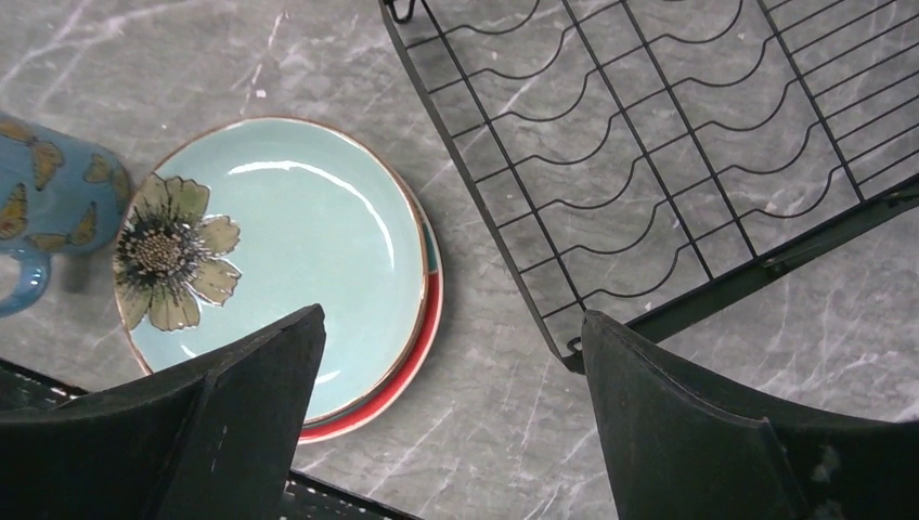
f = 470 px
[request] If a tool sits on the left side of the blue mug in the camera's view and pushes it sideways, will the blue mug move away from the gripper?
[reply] No
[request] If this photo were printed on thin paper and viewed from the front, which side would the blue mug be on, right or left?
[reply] Left
